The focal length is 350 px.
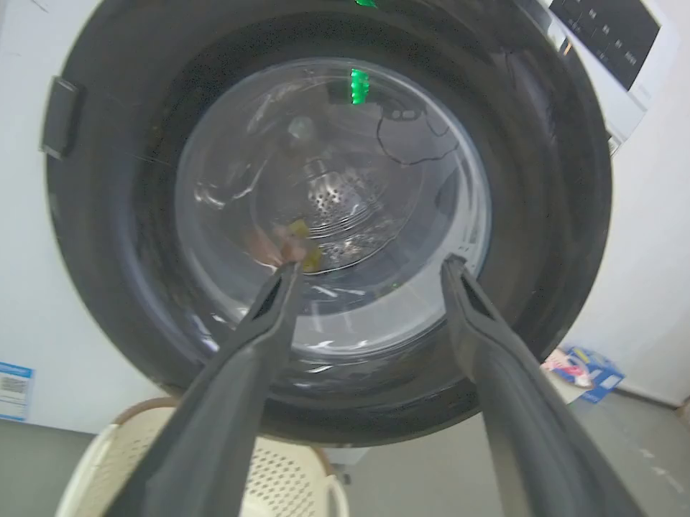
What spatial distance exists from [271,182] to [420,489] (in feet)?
2.202

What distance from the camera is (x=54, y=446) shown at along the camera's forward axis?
51.1 centimetres

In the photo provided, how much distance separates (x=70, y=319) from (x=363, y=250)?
13.50 inches

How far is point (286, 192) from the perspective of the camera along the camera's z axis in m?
0.412

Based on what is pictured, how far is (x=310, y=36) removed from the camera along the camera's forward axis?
30.1 cm

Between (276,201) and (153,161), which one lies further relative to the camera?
(276,201)

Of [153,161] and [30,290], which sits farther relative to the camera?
[30,290]

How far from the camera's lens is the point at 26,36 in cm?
27.7

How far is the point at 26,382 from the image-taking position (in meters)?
0.452

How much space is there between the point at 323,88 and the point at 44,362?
0.459 m

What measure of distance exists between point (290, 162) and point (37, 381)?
1.360ft

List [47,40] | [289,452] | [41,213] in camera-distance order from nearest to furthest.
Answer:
1. [47,40]
2. [41,213]
3. [289,452]

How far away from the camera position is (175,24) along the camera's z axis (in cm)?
27.0

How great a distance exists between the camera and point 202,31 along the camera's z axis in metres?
0.279

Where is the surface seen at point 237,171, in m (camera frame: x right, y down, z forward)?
(-0.116, -0.094, 0.390)

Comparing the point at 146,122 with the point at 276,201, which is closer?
the point at 146,122

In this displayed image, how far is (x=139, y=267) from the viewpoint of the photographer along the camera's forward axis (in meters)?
0.360

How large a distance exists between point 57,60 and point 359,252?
1.100 ft

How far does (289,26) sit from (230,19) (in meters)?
0.047

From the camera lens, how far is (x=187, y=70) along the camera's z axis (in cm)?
29.8

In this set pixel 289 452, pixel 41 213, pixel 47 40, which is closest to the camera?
pixel 47 40

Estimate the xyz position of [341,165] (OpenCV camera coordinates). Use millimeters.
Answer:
(-3, -106, 401)

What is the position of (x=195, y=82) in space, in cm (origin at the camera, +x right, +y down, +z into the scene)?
(-12.9, -15.2, 30.9)
